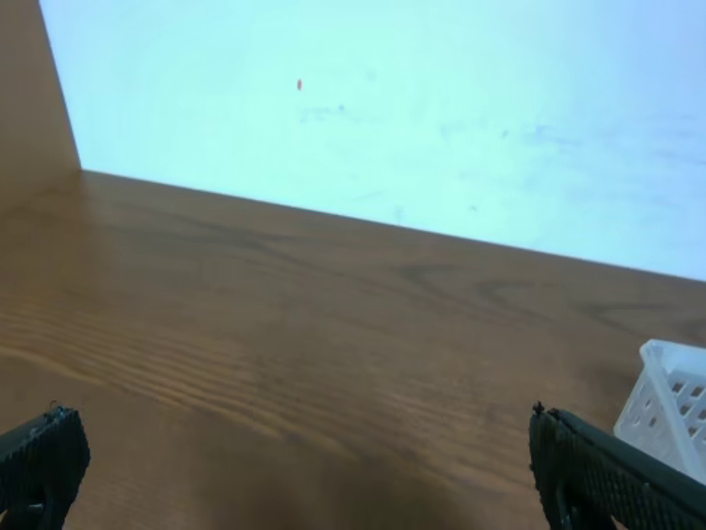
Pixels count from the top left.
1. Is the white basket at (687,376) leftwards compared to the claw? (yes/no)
No
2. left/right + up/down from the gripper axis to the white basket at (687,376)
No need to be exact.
11 in right, then 6 in down
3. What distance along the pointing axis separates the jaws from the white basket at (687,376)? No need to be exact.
8 in
